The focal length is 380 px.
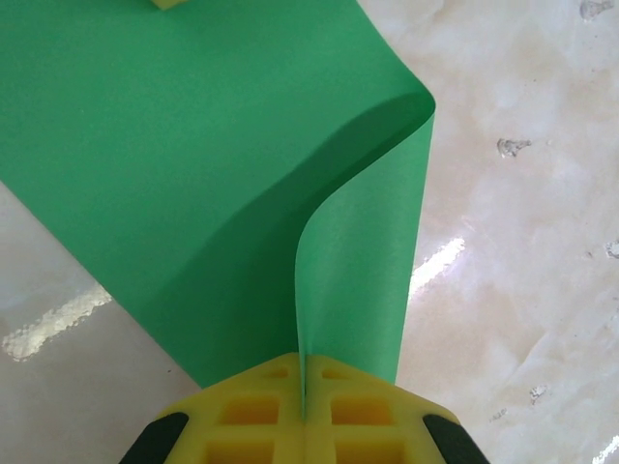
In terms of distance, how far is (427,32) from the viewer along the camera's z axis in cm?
10.7

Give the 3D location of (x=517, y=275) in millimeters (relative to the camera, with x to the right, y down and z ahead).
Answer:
(68, 13, 120)

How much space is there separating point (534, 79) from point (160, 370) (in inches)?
5.41

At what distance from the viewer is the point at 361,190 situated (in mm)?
98

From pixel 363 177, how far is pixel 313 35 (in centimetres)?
3.9

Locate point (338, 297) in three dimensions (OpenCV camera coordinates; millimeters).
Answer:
(9, 16, 98)

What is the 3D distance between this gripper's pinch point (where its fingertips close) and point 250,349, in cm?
1.6

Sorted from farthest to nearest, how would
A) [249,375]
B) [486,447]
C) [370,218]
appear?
[486,447] > [370,218] > [249,375]

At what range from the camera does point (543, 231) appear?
12.2 centimetres

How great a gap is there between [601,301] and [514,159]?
0.061 m

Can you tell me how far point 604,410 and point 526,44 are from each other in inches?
5.03

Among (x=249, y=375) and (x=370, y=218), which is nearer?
(x=249, y=375)

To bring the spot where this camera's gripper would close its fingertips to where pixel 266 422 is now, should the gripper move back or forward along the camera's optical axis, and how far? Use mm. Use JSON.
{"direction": "back", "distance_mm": 20}

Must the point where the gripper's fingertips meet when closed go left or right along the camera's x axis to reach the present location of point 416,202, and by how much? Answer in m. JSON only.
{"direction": "right", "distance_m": 0.030}

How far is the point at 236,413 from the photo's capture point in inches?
2.86

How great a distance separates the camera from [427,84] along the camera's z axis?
0.354ft

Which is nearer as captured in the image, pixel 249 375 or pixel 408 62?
pixel 249 375

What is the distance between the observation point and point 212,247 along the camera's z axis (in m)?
0.095

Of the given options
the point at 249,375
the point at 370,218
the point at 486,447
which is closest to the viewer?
the point at 249,375

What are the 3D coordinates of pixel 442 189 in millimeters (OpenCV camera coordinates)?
(41, -13, 112)

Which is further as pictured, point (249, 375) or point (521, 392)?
point (521, 392)

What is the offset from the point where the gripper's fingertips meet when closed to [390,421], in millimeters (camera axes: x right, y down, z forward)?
(15, -1, -27)

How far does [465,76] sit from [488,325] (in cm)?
7.6

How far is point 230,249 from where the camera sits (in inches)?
3.80

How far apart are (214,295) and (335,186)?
1.67 inches

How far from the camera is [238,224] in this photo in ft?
0.316

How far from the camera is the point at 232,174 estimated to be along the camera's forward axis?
95 millimetres
